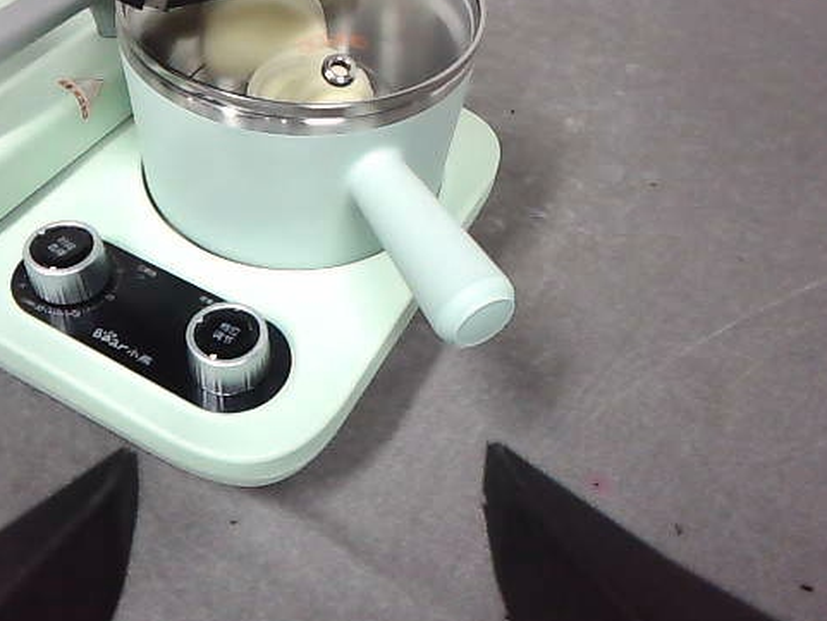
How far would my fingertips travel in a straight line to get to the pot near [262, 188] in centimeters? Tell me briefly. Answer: The pot near [262, 188] is 20.7 centimeters away.
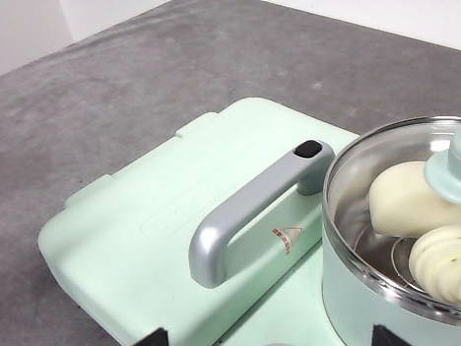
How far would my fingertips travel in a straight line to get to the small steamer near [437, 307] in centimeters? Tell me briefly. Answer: The small steamer near [437, 307] is 11.6 centimeters away.
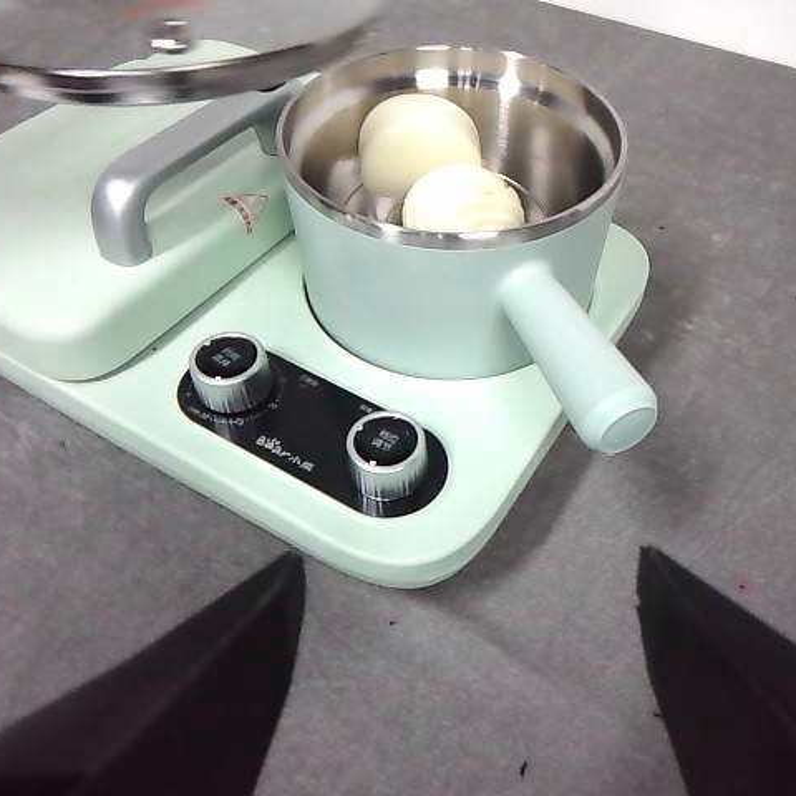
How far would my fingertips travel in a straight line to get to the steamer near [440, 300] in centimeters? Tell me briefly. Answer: The steamer near [440, 300] is 20.4 centimeters away.
